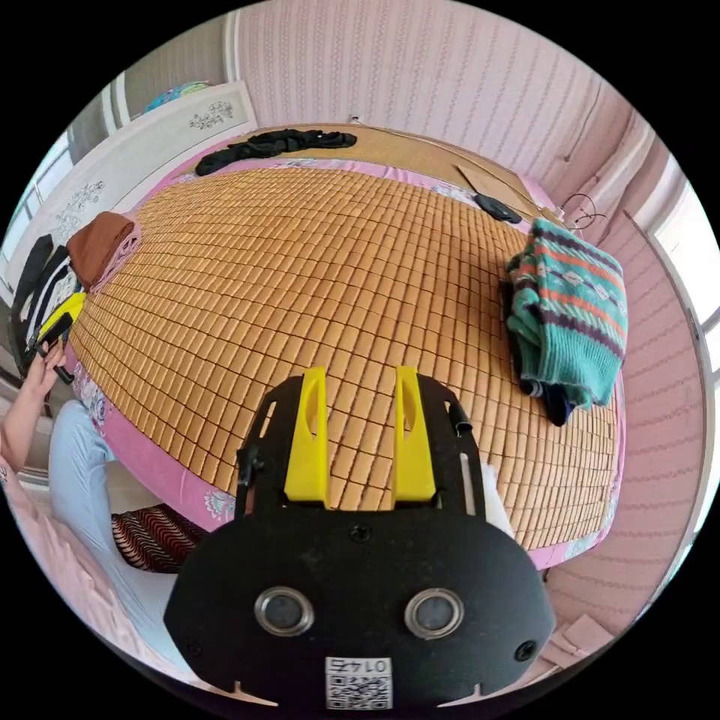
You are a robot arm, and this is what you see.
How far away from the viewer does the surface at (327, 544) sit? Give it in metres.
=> Depth: 0.041 m.
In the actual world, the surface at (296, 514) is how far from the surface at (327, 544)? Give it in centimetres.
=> I'd say 1.2 cm.
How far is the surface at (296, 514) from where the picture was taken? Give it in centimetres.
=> It's 4.7 cm away.
